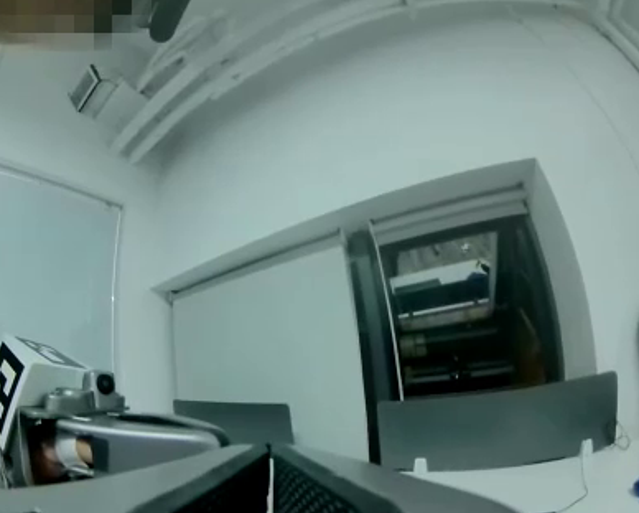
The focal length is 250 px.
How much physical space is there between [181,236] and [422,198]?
136.0 centimetres

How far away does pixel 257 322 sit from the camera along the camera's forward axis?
1221mm

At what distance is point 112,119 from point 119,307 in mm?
1447

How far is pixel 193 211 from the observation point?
1479 millimetres

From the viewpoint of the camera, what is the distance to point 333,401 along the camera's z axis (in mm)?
959

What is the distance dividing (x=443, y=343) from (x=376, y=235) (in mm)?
761

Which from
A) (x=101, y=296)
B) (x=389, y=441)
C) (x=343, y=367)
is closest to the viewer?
(x=389, y=441)

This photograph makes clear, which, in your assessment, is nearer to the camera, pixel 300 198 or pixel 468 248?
pixel 300 198

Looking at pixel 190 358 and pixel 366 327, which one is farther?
pixel 190 358

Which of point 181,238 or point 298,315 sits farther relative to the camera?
point 181,238

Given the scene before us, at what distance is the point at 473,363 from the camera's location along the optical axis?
4.091ft

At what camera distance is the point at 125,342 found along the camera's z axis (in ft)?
3.813

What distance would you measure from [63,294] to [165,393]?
35.02 inches

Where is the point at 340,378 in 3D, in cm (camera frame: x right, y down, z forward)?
(10.2, 51.7, 98.8)

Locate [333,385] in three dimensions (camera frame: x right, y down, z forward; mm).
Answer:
(75, 550, 986)

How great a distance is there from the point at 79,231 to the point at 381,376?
188.4cm

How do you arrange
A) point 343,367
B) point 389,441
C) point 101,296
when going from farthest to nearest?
1. point 101,296
2. point 343,367
3. point 389,441

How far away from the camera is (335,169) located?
3.770 ft

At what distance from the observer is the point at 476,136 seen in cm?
95.6

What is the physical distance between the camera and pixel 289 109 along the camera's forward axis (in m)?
1.420

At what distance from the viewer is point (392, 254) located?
1324 mm

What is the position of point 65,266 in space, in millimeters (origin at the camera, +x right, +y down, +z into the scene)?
(-1425, -33, 994)

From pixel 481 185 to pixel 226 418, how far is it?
1518mm
